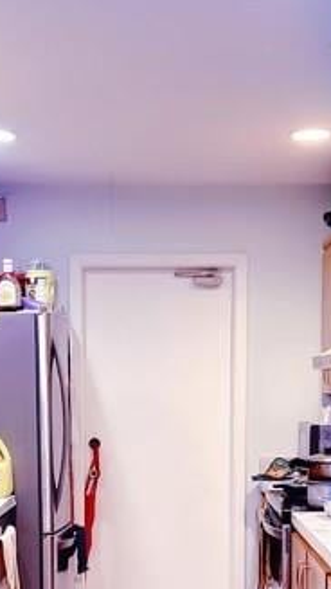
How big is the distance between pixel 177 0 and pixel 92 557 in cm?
291

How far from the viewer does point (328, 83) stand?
10.2 feet

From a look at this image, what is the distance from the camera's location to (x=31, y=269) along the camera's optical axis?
170 inches

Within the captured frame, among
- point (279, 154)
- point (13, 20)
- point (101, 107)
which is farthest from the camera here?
point (279, 154)

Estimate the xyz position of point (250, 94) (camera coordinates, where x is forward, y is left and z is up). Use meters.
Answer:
(3.20, -0.28, 0.65)

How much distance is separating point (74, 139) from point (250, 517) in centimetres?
200

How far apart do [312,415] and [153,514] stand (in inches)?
36.6

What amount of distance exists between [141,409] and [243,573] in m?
0.97

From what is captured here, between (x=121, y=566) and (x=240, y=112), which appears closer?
(x=240, y=112)

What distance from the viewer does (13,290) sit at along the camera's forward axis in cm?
389

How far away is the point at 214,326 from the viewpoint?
4630 millimetres

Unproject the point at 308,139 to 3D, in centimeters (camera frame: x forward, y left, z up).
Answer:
(376, -56, 59)

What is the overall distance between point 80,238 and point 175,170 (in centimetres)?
63

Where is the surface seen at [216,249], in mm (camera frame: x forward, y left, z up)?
(4621, -251, 209)

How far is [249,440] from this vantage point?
14.8 ft

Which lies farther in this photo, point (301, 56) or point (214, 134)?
point (214, 134)

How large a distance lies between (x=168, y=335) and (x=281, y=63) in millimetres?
1952

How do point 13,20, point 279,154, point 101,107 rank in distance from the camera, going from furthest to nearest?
point 279,154 → point 101,107 → point 13,20

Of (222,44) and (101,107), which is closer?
(222,44)

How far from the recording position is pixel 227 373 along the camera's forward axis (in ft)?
15.1

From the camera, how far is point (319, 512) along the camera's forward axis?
3.31m

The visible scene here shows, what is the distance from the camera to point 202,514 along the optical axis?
453 cm

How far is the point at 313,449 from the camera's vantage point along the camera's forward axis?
430cm
